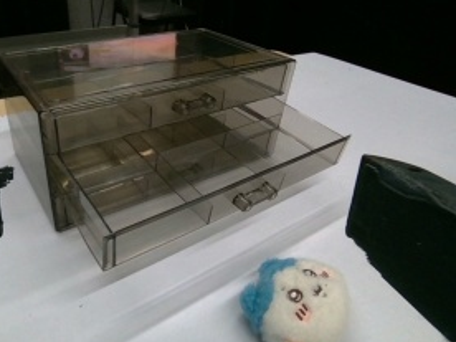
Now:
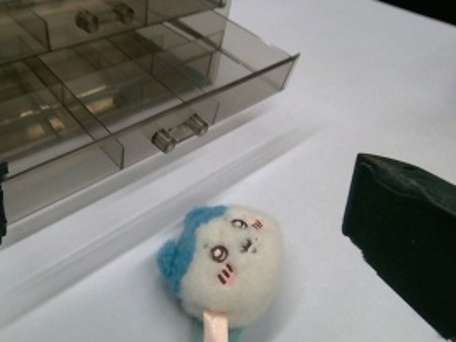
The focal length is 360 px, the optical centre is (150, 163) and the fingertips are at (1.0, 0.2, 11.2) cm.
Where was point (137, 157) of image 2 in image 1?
[221, 215]
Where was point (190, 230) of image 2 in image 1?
[268, 276]
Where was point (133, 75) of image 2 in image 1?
[208, 148]
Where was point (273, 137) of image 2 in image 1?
[329, 204]
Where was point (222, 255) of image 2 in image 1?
[298, 297]
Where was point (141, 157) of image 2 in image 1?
[223, 215]
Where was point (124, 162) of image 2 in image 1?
[210, 218]
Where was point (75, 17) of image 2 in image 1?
[171, 104]
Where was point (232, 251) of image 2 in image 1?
[305, 294]
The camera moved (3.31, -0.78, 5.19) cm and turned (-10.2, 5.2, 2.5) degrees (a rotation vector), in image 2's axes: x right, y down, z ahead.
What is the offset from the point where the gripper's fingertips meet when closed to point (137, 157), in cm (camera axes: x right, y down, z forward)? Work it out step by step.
Match in image 1: (221, 215)
Lens distortion: small
Without the rotation = (221, 215) rotated by (10.2, -5.2, -2.5) degrees = (188, 148)
Shift in x = 188 - 137 = 51 px
Pixels from centre = 188 - 150 = 38 px
Depth = (focal length * move right - pixels from centre * move ahead) / shift = (360 * 3.31 - 38 * 5.19) / 51 = (1191.6 - 197.22) / 51 = 994.38 / 51 = 19.5 cm
Right of the camera = (x - centre x) * depth / focal length = (137 - 150) * 19.5 / 360 = -0.7 cm
Down from the camera = (y - centre y) * depth / focal length = (157 - 163) * 19.5 / 360 = -0.3 cm
Offset = (right, down, depth) - fingertips = (-0.7, -0.3, 19.5) - (1.0, 0.2, 11.2) = (-1.7, -0.5, 8.3) cm
Between the fingers? no
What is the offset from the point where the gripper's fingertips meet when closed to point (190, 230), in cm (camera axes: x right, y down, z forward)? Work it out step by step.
Match in image 1: (268, 276)
Lens distortion: small
Without the rotation = (268, 276) rotated by (10.2, -5.2, -2.5) degrees = (232, 203)
Shift in x = 232 - 190 = 42 px
Pixels from centre = 232 - 150 = 82 px
Depth = (focal length * move right - pixels from centre * move ahead) / shift = (360 * 3.31 - 82 * 5.19) / 42 = (1191.6 - 425.58) / 42 = 766.02 / 42 = 18.2 cm
Right of the camera = (x - centre x) * depth / focal length = (190 - 150) * 18.2 / 360 = 2.0 cm
Down from the camera = (y - centre y) * depth / focal length = (230 - 163) * 18.2 / 360 = 3.4 cm
Offset = (right, down, depth) - fingertips = (2.0, 3.4, 18.2) - (1.0, 0.2, 11.2) = (1.0, 3.2, 7.0) cm
Between the fingers? no
